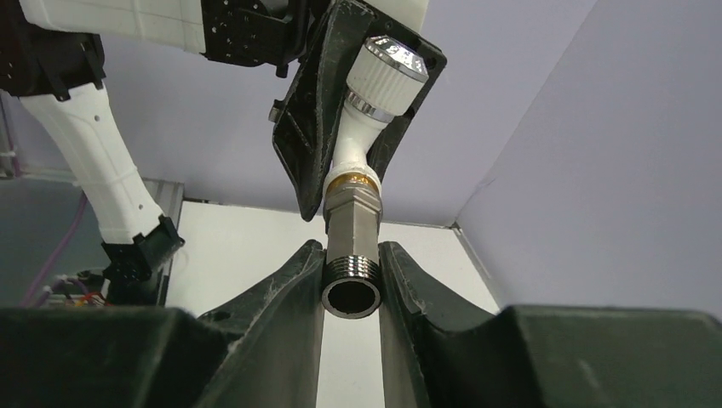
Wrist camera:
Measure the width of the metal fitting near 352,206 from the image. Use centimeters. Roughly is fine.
2 cm.
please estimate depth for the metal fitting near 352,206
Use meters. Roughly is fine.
0.15 m.
